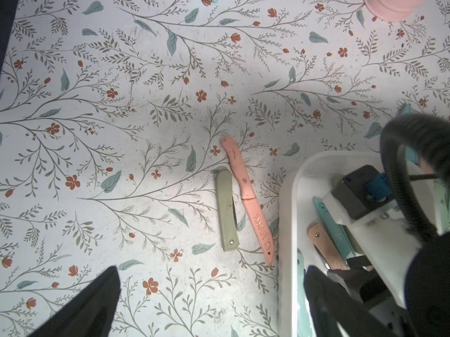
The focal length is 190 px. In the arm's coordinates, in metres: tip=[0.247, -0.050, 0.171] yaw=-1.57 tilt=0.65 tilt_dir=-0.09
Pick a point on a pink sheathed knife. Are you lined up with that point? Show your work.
Pink sheathed knife: pixel (238, 167)
Going straight down, the gripper lands at: (202, 231)
Error right in the picture ~ 0.048 m
Error up in the picture ~ 0.079 m
Picture right, in the arm's axes = (cos(yaw), sin(yaw)) = (cos(-1.57), sin(-1.57)) = (0.001, -1.000)
Picture up, in the arm's axes = (-sin(yaw), cos(yaw)) = (1.000, 0.001)
Move = error right * picture right + error up * picture up = 0.048 * (0.001, -1.000) + 0.079 * (1.000, 0.001) = (0.079, -0.048) m
Goal = tip + move = (0.247, -0.050) + (0.079, -0.048) = (0.326, -0.098) m
Length of the move = sqrt(0.079**2 + (-0.048)**2) = 0.092 m
Lined up (within 0.02 m)? 0.092 >= 0.02, so no
